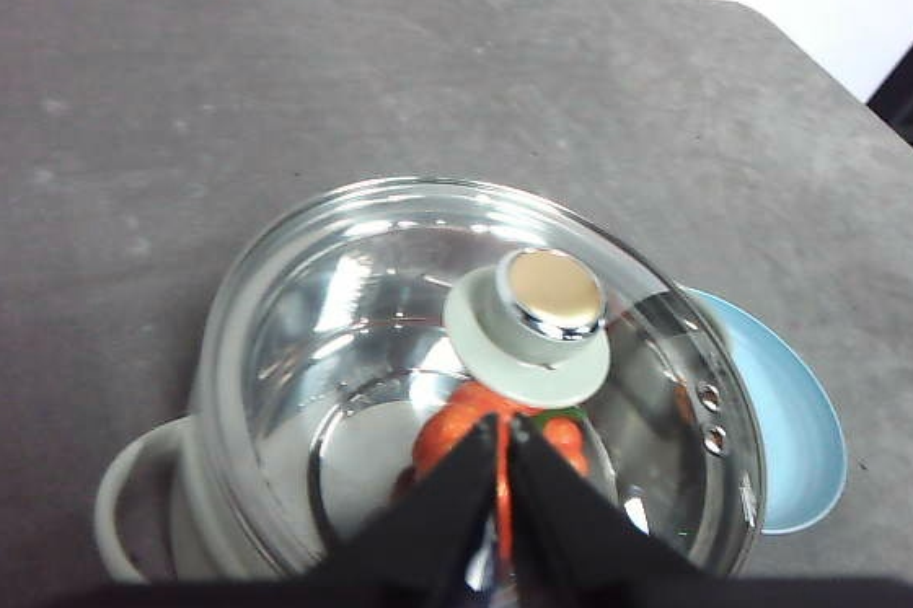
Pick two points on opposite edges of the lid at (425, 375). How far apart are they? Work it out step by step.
Physical size ~ 24.2 cm
Endpoints: (198, 375), (736, 375)
Apparent size = 736 - 198 = 538 px
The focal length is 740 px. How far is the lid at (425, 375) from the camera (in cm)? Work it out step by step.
Distance = focal length * physical size / apparent size = 740 * 24.2 / 538 = 33.3 cm
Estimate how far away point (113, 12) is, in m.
0.616
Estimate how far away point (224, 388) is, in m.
0.266
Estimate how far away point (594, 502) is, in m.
0.096
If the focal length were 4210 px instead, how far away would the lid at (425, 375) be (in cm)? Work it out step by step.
Distance = focal length * physical size / apparent size = 4210 * 24.2 / 538 = 189.4 cm
